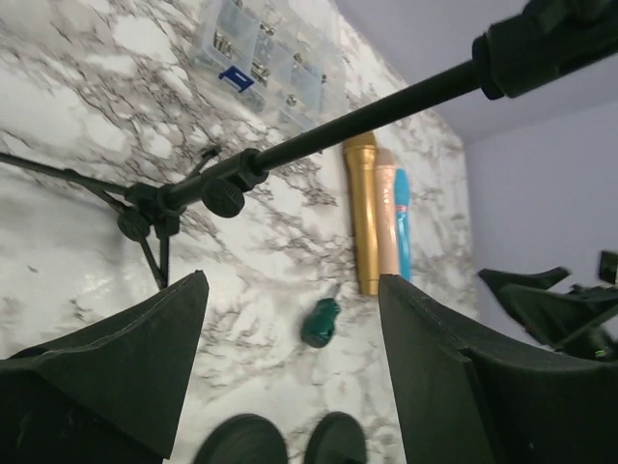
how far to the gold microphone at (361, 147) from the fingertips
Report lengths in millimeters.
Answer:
It measures 405 millimeters.
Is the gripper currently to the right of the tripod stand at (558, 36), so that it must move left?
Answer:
No.
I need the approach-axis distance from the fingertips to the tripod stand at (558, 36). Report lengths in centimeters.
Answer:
Approximately 2.6 centimeters.
